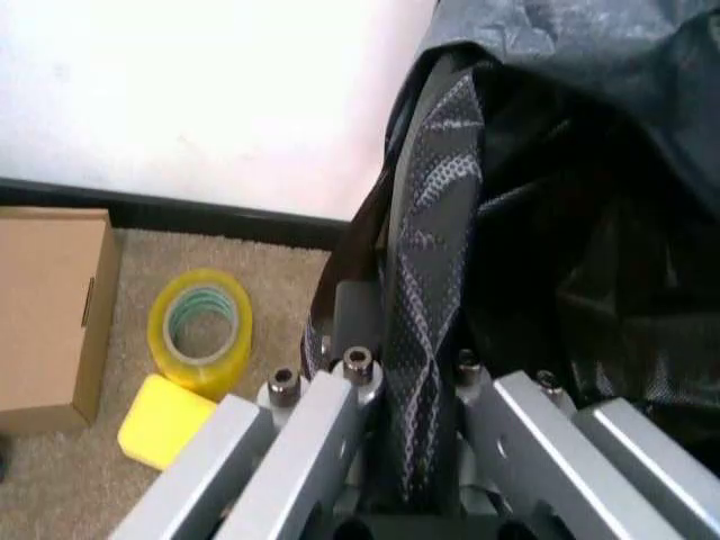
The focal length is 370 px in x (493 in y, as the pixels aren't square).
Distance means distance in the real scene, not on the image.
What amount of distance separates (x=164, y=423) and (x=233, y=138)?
266 mm

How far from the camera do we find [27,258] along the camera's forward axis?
41.9cm

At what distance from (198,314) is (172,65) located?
0.749ft

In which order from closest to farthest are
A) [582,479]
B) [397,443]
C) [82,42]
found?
1. [582,479]
2. [397,443]
3. [82,42]

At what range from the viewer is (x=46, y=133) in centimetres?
43.4

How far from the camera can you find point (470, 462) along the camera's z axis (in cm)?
9.2

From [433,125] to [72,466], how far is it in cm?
46.2

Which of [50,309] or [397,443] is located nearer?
[397,443]

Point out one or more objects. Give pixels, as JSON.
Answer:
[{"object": "garbage bag", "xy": [585, 225]}]

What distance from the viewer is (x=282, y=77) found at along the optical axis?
0.423 meters

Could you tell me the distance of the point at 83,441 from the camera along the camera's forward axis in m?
0.390

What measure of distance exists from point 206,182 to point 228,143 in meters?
0.061

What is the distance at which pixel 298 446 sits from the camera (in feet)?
0.225

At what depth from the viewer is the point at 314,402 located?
7.8 centimetres

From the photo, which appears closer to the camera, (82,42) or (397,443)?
(397,443)

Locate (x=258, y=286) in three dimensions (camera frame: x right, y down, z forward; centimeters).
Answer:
(-14.0, 1.4, 51.7)

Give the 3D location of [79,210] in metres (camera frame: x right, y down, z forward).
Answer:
(-0.354, -0.060, 0.459)

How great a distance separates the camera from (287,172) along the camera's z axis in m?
0.504
